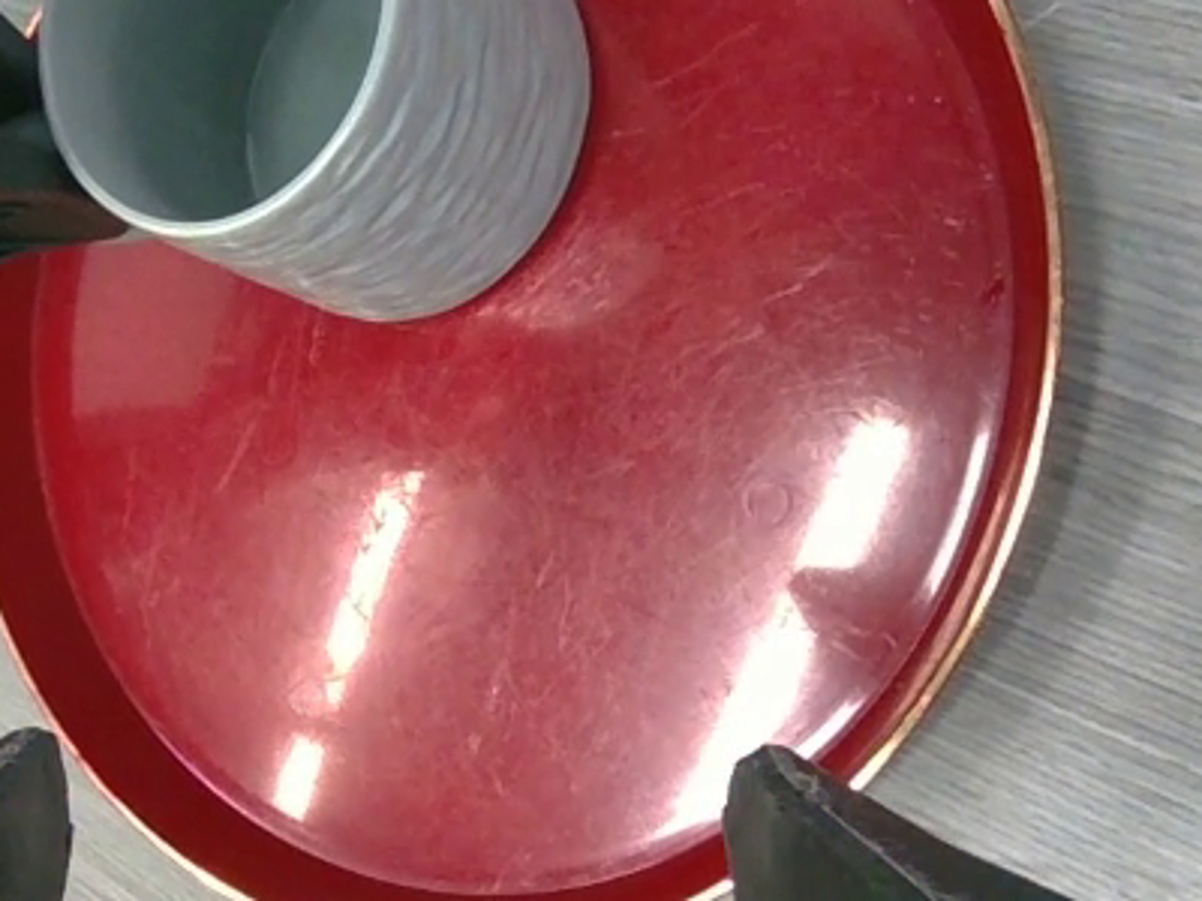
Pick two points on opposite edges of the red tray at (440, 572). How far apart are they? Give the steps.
True size ~ 29.0 cm
Opposite edges: (99, 779), (1017, 55)
Size in the image = sqrt((1017 - 99)**2 + (779 - 55)**2) = 1169 px
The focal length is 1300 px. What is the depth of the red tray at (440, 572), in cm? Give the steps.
Distance = focal length * true size / size in the image = 1300 * 29.0 / 1169 = 32.2 cm
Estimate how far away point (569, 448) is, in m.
0.323
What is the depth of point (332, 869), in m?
0.361
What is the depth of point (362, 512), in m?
0.353
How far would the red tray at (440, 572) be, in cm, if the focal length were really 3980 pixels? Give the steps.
Distance = focal length * true size / size in the image = 3980 * 29.0 / 1169 = 98.7 cm
